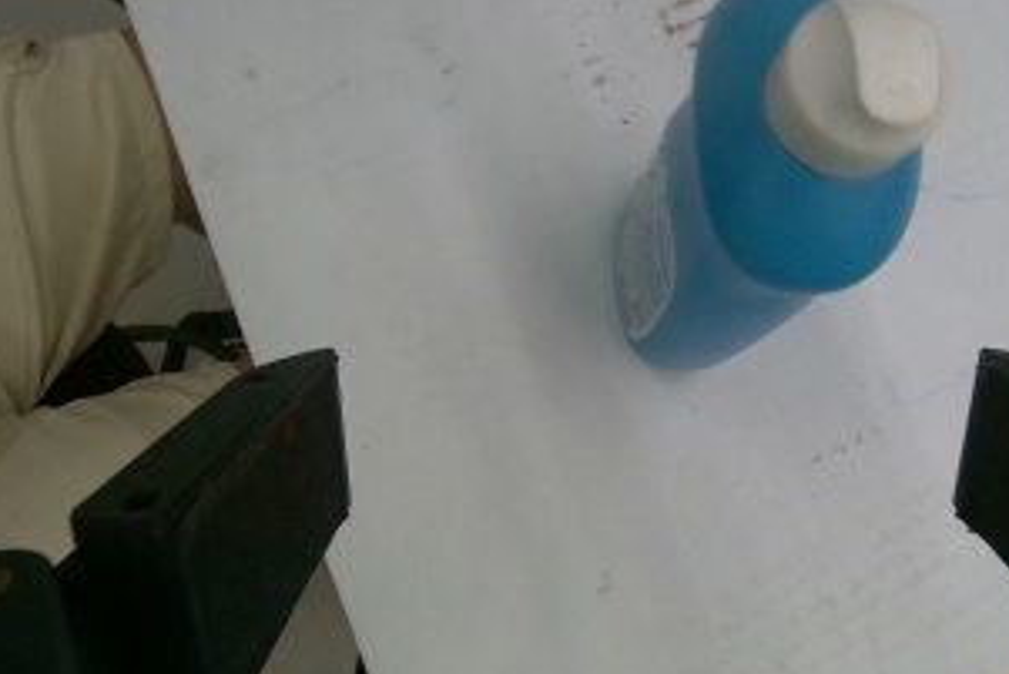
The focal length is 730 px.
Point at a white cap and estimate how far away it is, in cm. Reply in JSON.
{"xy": [856, 82], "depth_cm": 12.8}
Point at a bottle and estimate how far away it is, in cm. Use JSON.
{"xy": [769, 212], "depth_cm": 15.4}
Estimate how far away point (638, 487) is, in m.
0.30
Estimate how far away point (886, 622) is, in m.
0.30
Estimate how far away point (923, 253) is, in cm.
33.1
